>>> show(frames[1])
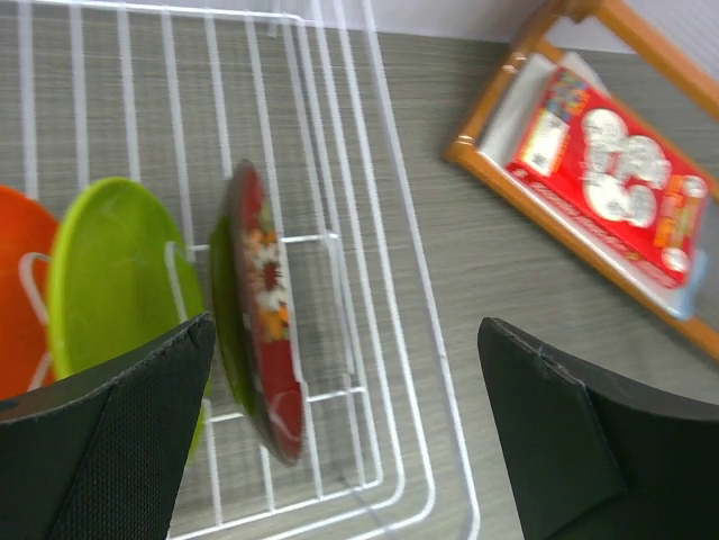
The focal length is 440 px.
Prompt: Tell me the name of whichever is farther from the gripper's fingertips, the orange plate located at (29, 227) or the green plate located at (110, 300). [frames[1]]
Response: The orange plate

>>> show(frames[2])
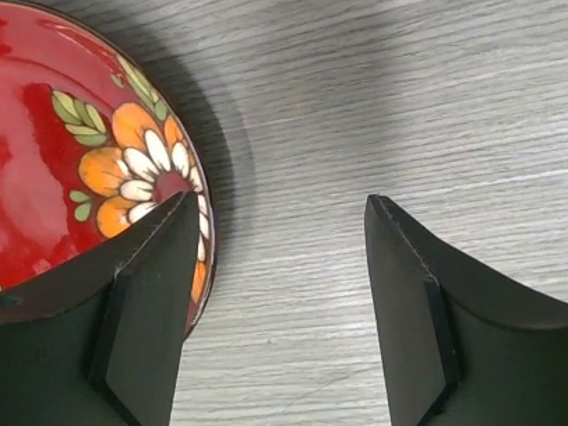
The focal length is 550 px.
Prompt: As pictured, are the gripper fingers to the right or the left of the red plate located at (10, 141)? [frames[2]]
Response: Right

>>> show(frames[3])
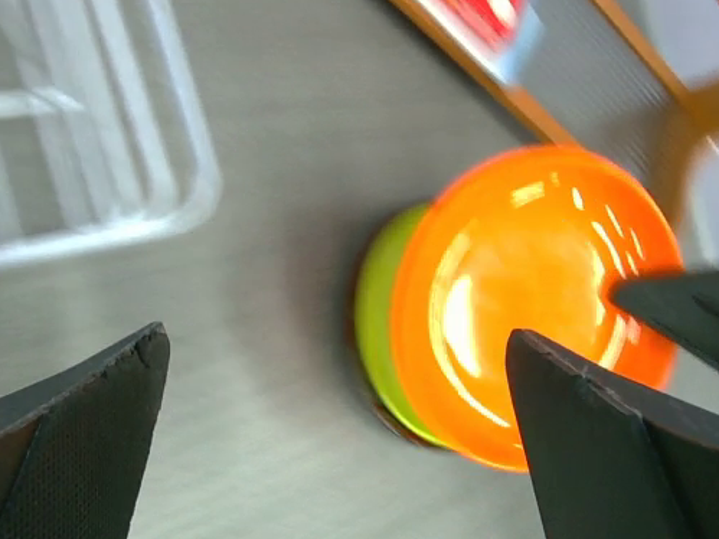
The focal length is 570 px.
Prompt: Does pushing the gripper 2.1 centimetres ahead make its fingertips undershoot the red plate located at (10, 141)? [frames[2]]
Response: Yes

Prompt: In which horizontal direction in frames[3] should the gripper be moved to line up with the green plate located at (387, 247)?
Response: Right

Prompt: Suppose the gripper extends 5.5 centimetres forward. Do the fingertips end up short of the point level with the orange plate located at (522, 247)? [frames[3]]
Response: Yes

